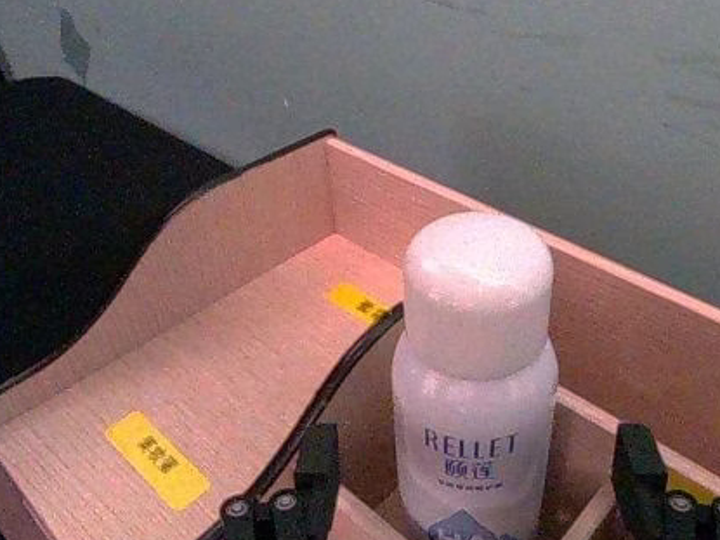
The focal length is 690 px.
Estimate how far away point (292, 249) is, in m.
0.333
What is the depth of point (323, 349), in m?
0.284
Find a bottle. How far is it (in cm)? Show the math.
Pixel: (474, 367)
Edge pixels: (394, 397), (554, 397)
Apparent size = 554 - 394 = 160 px
Actual size: about 4.0 cm
Distance from the camera = focal length * actual size / apparent size = 690 * 4.0 / 160 = 17.2 cm
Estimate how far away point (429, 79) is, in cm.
39.3
